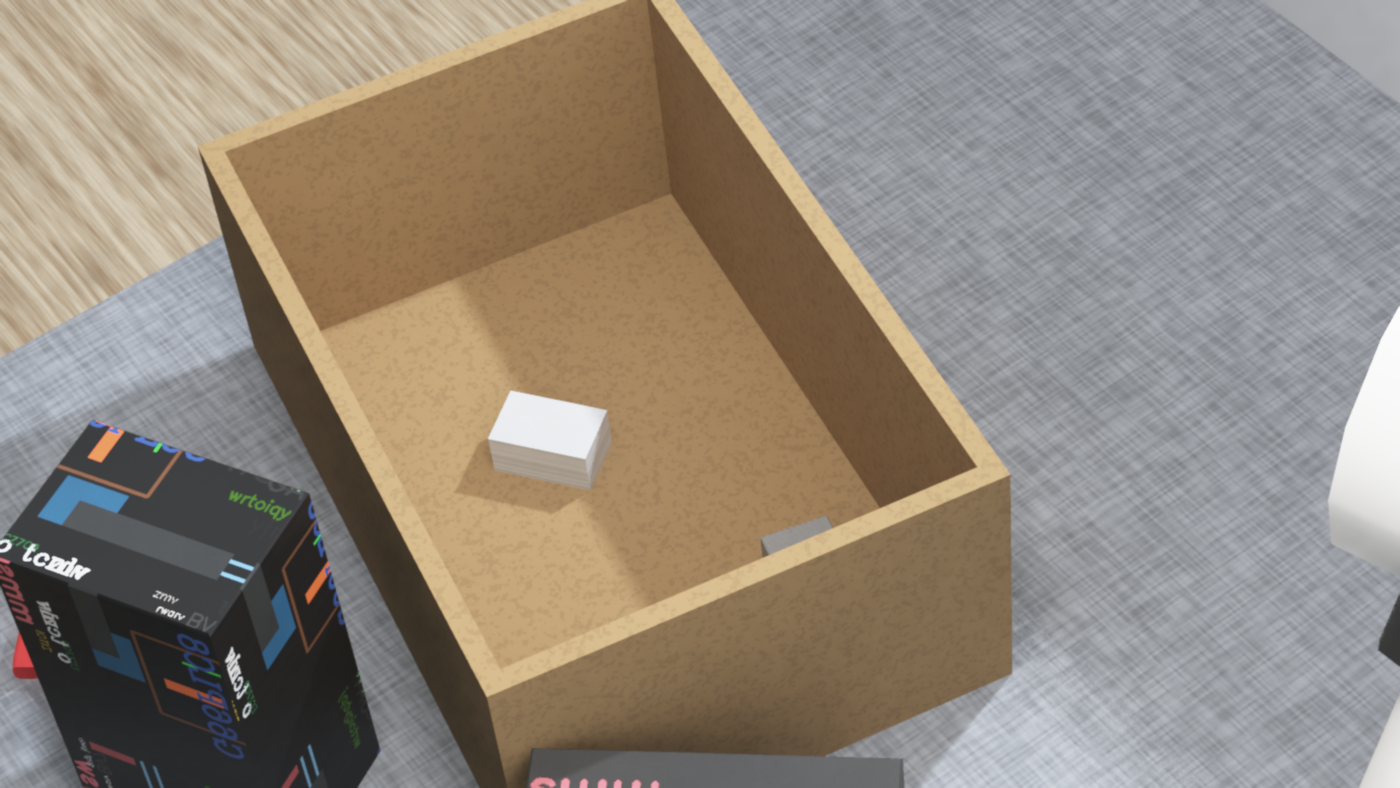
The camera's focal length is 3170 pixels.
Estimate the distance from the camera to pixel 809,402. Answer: 1.29 m
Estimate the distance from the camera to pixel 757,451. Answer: 1.28 m
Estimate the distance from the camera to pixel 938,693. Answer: 1.19 m
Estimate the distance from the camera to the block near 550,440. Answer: 1.27 m
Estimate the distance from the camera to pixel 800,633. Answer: 1.12 m
